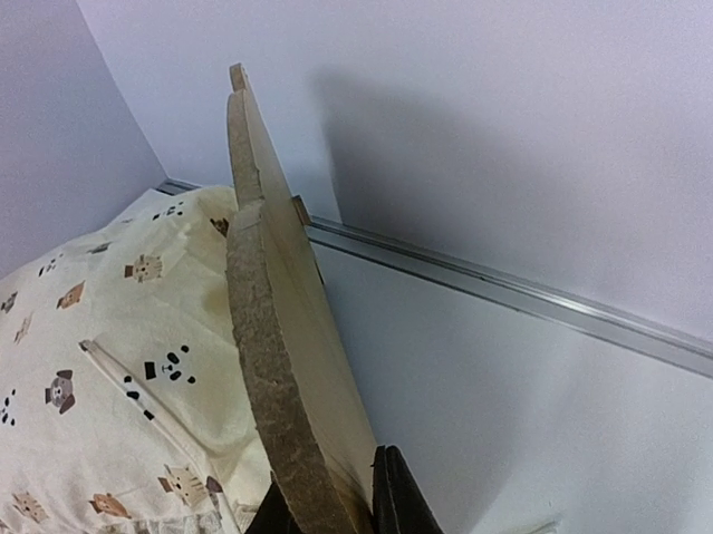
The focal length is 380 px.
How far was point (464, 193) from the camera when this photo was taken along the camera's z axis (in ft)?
1.23

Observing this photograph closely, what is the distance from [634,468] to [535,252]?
0.761 ft

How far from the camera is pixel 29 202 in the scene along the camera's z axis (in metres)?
0.60

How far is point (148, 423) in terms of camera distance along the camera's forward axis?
0.658ft

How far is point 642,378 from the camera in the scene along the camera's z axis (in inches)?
10.57

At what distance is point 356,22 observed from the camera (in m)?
0.30

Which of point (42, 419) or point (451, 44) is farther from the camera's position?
point (451, 44)

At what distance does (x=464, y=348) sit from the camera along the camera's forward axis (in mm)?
343

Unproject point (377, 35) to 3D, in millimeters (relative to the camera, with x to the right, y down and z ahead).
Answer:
(20, -207, 300)

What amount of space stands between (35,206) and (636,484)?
1.04 m

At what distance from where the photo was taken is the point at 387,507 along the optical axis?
0.219 ft

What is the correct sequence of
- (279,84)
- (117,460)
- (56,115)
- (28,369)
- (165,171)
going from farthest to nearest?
(165,171)
(56,115)
(279,84)
(28,369)
(117,460)

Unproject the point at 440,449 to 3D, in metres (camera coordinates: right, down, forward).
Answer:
(0.068, 0.148, 0.282)

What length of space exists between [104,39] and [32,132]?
0.24 meters

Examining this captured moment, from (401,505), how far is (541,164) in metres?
0.31

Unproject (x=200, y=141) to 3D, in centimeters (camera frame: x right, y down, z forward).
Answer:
(-28.4, -23.0, 63.4)

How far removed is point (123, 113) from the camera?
2.380 ft

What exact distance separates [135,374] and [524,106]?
0.35 meters

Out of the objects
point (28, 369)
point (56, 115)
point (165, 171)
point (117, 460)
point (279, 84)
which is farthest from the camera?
point (165, 171)

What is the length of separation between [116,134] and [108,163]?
2.76 inches

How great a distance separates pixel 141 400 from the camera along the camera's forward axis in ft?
0.68

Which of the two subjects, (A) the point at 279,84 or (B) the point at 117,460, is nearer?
(B) the point at 117,460

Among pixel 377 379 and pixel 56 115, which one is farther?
pixel 56 115
